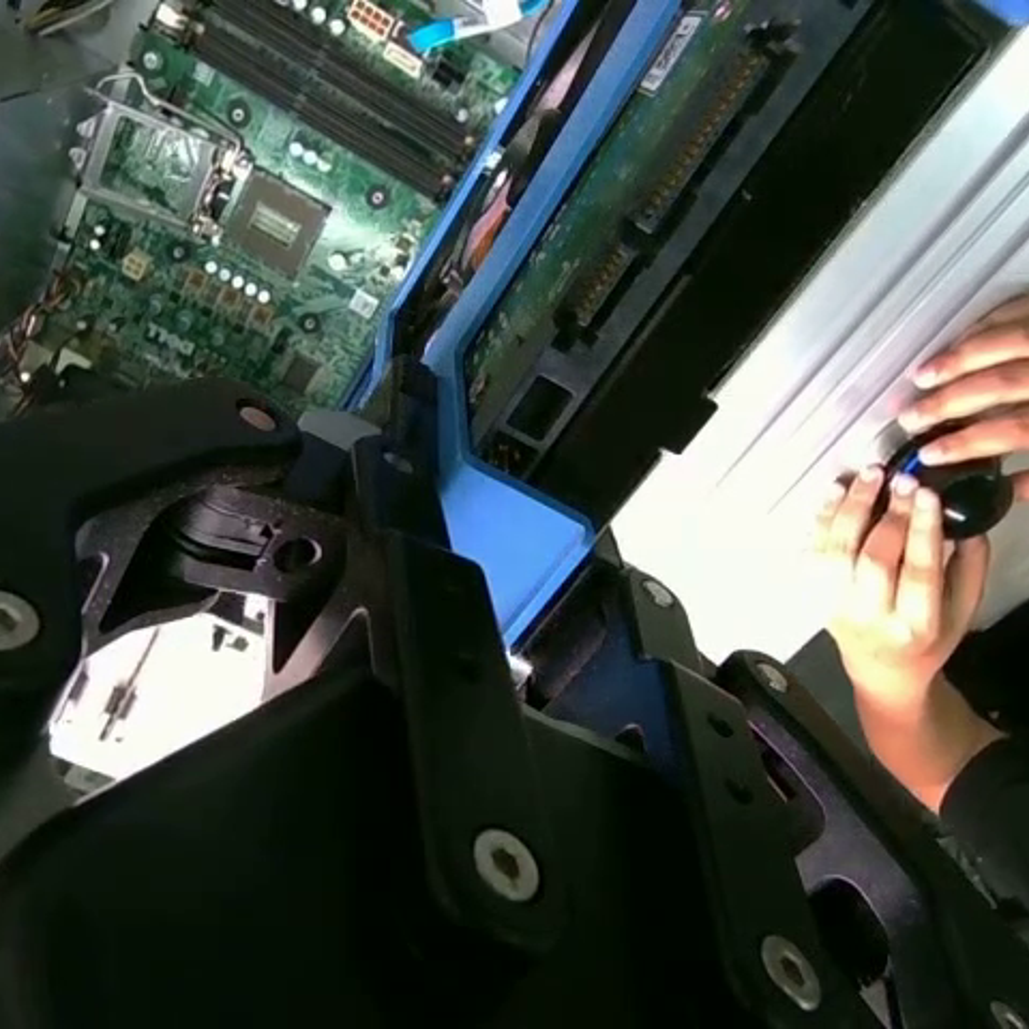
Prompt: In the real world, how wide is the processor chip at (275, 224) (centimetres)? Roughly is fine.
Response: 4

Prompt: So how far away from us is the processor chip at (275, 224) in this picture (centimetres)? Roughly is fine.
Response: 42

